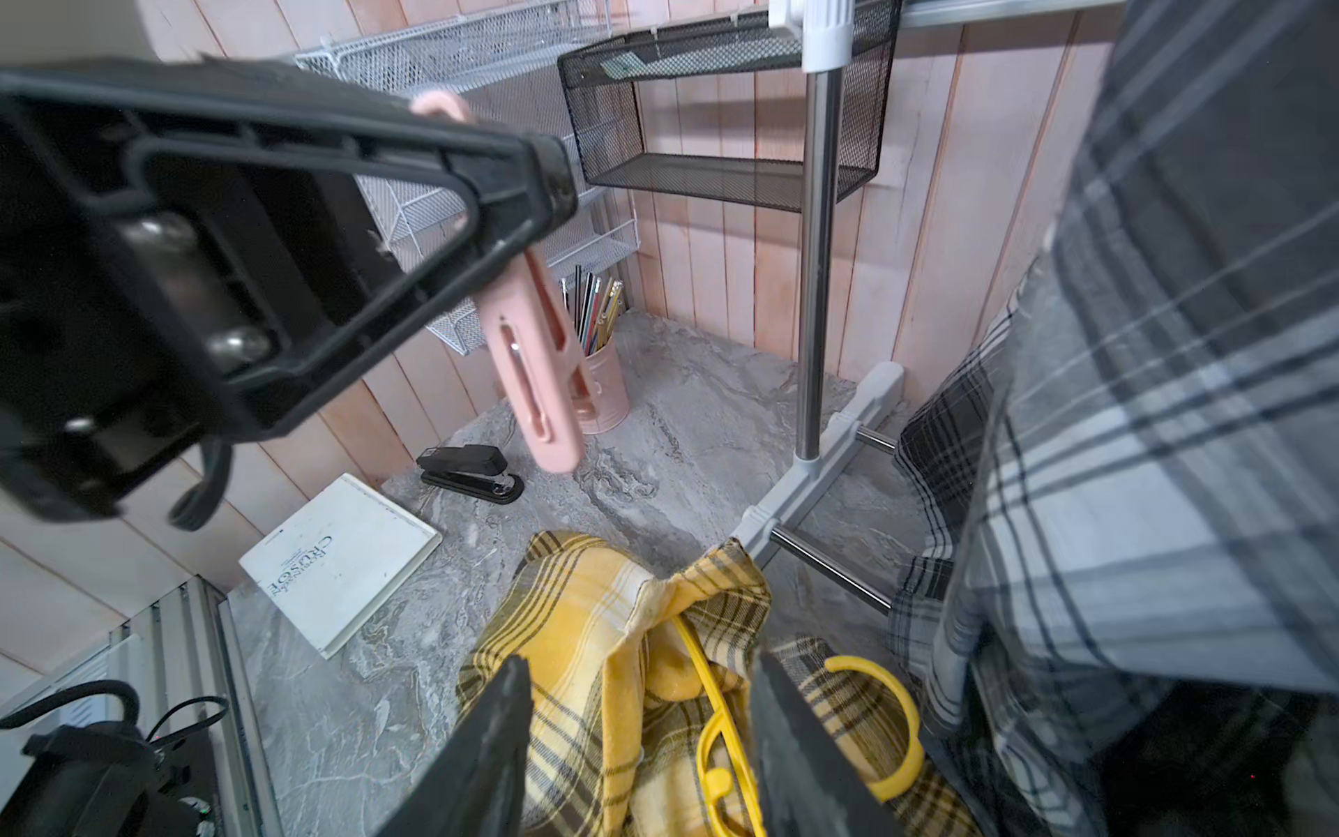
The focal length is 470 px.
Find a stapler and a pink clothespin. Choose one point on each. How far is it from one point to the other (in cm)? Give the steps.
Stapler: pixel (470, 471), depth ≈ 59.5 cm
Pink clothespin: pixel (538, 372), depth ≈ 10.7 cm
Difference in the image plane ≈ 20.9 cm
Depth difference = 59.5 - 10.7 = 48.8 cm
Total distance = √(difference in the image plane² + depth difference²) = √(20.9² + 48.8²) = 53.1 cm
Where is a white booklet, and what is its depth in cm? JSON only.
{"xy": [339, 559], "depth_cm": 55.3}
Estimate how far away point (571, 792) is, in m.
0.241
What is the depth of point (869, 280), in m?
0.581
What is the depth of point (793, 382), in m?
0.661
